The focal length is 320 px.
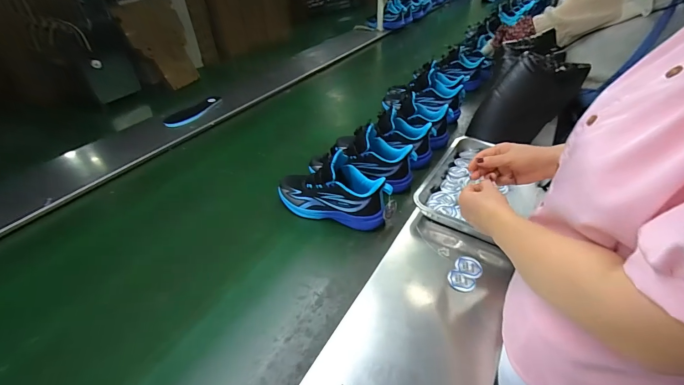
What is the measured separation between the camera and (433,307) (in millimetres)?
550

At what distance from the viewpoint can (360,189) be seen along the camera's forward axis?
72.7 centimetres

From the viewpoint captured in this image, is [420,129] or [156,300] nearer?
[156,300]

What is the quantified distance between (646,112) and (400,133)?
22.83 inches

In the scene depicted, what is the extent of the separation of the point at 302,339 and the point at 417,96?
0.826 m

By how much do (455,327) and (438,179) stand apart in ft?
1.223

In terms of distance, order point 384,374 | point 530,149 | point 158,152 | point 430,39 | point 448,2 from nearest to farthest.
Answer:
point 384,374 < point 530,149 < point 158,152 < point 430,39 < point 448,2

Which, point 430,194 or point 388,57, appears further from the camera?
point 388,57

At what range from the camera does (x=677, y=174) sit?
239 millimetres

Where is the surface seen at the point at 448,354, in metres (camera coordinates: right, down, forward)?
(0.167, 0.255, 0.505)

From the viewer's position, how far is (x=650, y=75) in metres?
0.320

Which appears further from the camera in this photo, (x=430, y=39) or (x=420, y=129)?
(x=430, y=39)

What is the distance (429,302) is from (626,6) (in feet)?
3.169

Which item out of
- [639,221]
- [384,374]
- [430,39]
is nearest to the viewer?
[639,221]

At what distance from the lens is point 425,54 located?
5.856ft

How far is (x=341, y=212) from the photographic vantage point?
2.324 ft

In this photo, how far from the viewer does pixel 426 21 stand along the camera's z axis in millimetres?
2101

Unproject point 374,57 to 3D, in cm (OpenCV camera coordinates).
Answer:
(21.1, -88.6, 211.4)

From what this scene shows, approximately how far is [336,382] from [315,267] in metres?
0.256

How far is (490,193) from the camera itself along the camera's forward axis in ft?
1.652

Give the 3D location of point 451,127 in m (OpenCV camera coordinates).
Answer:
(0.371, -0.218, 1.087)

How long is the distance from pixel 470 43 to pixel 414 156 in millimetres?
886

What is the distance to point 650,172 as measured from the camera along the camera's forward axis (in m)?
0.256
